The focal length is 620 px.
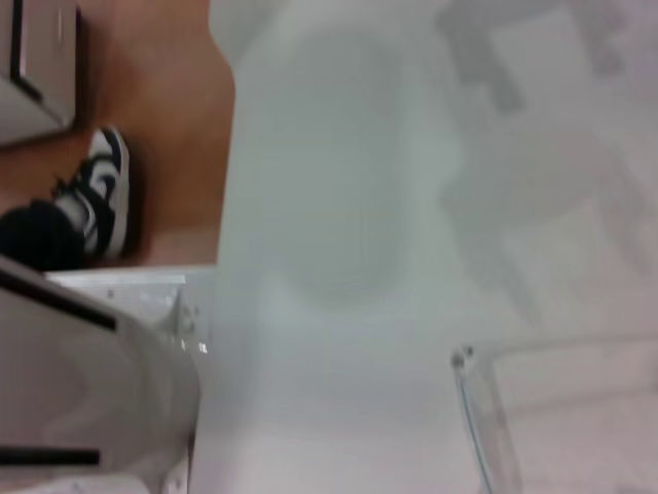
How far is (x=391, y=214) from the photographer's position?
1.105 feet

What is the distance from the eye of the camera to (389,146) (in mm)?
350

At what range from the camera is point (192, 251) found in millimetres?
1139

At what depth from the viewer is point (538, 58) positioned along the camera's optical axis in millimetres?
353

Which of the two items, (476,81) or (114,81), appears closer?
(476,81)

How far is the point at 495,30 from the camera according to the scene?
0.363 metres

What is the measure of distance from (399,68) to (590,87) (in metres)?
0.106

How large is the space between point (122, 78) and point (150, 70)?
60 millimetres

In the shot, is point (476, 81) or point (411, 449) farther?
point (476, 81)

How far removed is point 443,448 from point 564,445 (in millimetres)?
56

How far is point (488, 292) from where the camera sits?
1.039 ft

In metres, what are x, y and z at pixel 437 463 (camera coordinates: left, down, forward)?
(-0.049, 0.103, 0.299)

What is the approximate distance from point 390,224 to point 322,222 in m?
0.037

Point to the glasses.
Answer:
(481, 416)

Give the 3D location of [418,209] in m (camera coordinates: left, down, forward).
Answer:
(-0.045, -0.021, 0.335)

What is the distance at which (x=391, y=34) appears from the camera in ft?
1.227

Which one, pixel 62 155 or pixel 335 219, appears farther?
pixel 62 155

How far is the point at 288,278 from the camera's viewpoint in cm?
33.7
